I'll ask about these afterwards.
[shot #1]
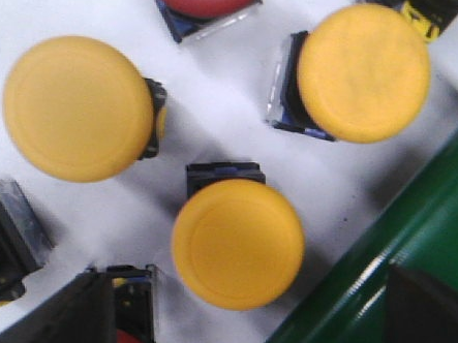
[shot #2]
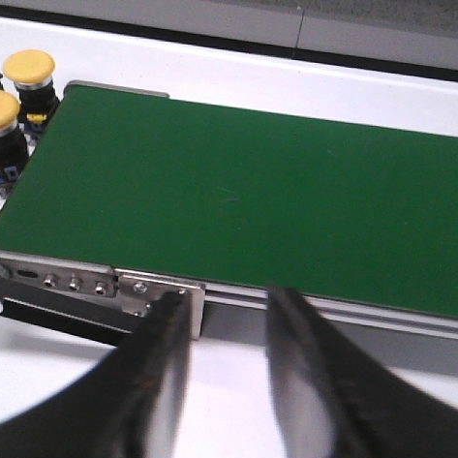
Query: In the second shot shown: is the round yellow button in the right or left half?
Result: Left.
